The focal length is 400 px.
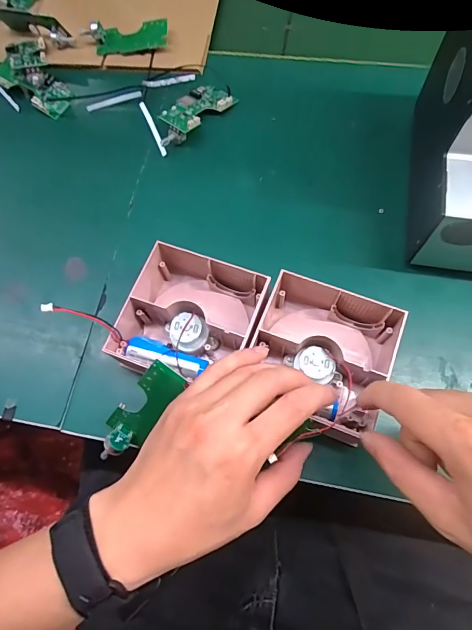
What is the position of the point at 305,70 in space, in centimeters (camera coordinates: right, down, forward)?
(7.9, -27.8, 45.0)

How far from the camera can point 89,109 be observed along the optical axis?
439 millimetres

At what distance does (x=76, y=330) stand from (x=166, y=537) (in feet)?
0.654

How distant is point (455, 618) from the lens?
377mm

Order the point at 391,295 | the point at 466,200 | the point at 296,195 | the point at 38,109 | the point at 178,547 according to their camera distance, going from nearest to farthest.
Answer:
1. the point at 178,547
2. the point at 466,200
3. the point at 391,295
4. the point at 296,195
5. the point at 38,109

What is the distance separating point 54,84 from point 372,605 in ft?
2.069

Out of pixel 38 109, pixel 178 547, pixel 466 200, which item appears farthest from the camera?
pixel 38 109

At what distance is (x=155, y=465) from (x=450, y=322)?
262 mm

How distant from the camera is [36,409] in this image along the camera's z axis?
33.6 centimetres

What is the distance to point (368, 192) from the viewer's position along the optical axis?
37.9 cm

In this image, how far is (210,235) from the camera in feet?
1.236

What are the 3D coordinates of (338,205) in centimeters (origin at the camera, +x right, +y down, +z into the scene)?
(9.8, -10.5, 37.9)

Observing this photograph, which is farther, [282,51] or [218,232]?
[282,51]

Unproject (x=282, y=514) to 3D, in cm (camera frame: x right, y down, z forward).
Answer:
(5.2, 22.4, 44.4)

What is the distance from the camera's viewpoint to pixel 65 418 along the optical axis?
0.331 metres

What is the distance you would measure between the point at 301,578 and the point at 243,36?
1.983 feet

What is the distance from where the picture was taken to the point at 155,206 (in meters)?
0.391

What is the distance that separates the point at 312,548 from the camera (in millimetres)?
412

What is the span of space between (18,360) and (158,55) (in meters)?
0.363

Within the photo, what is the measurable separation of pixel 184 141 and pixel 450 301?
0.298m

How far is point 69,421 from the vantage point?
0.333 metres

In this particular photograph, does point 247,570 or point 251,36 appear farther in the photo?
point 251,36
